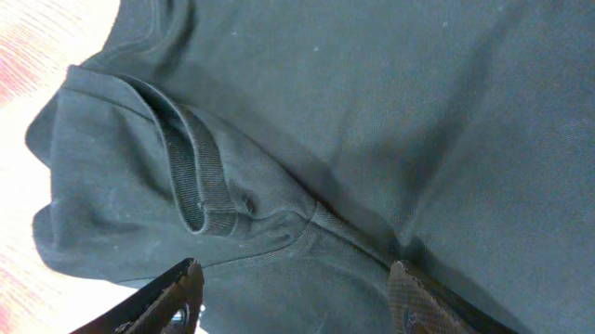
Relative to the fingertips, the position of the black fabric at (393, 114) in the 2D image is higher.
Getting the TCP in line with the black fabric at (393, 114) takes 57 mm to the right and 26 mm up.
